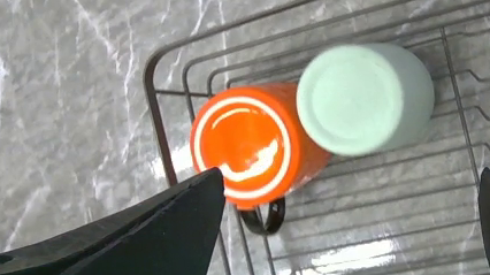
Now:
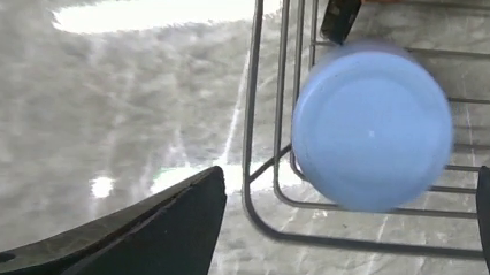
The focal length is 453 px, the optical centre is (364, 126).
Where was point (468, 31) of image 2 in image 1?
[374, 179]
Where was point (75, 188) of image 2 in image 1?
out of view
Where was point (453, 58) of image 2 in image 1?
[370, 202]
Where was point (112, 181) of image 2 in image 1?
out of view
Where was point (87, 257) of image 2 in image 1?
on the gripper
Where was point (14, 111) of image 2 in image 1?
out of view
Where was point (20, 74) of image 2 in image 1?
out of view
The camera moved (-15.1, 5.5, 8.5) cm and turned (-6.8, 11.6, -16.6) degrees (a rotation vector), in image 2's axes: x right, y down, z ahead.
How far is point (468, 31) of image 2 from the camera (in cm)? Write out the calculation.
In image 1: (374, 179)
Lens distortion: small
Without the rotation = (374, 179) rotated by (6.8, -11.6, 16.6) degrees = (275, 113)
Disparity in x = 275 − 468 = -193 px
Pixels from centre = 275 − 364 = -89 px
Depth = (focal length × move right − pixels from centre × move ahead) ÷ disparity = (453 × (-15.1) − (-89) × 8.5) ÷ (-193) = (-6840.3 − (-756.5)) ÷ (-193) = -6083.8 ÷ (-193) = 31.5 cm
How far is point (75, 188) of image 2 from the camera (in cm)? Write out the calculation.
In image 1: out of view, so can't triangulate
Depth by eye ≈ 33.1 cm
